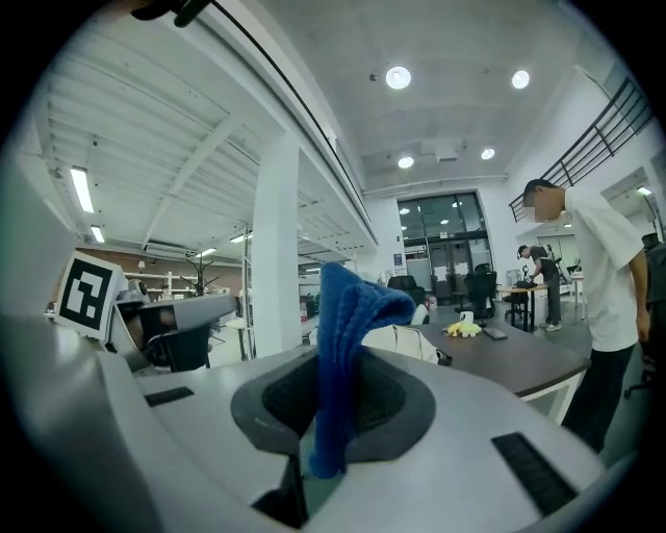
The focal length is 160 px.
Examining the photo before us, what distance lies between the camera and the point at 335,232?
4.540m

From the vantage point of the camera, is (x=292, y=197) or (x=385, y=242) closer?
(x=292, y=197)

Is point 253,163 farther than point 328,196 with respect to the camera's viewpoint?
No

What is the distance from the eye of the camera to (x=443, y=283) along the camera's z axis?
5.301m

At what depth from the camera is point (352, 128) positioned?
13.296 feet

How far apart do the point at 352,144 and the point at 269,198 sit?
5424mm

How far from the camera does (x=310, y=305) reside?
5.713 ft

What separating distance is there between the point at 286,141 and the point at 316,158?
58.9cm

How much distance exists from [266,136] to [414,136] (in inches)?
221.52

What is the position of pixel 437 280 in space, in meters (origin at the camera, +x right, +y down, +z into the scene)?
(3.858, 0.505, 5.410)

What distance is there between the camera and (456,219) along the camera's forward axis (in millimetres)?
5278

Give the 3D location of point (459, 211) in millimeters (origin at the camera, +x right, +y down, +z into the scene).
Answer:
(4974, -2263, 5225)

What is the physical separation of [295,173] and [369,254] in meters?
5.377

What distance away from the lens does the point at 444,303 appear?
17.040 feet

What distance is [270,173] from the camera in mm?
1023

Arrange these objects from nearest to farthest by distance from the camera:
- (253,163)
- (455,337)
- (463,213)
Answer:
(455,337)
(253,163)
(463,213)

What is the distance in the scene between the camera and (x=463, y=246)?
512.1cm
